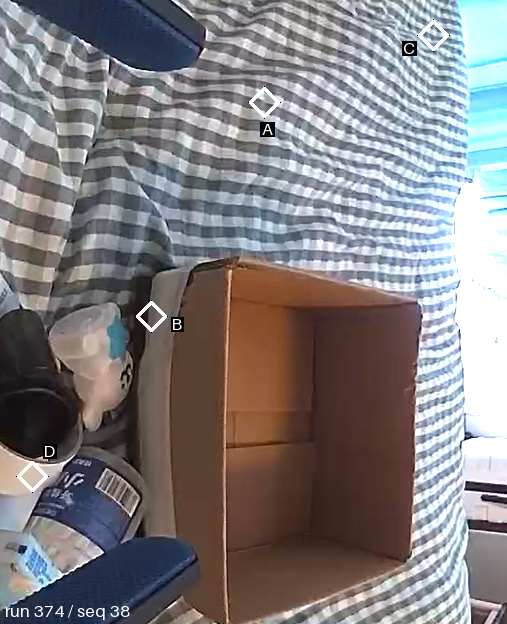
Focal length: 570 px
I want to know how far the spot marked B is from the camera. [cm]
Approximately 36.2 centimetres.
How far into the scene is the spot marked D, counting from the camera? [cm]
24.6 centimetres or so.
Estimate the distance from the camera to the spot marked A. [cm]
Its depth is about 43.7 centimetres.
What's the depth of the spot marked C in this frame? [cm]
I'd say 67.6 centimetres.
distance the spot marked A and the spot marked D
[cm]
Somewhere around 33.1 centimetres.
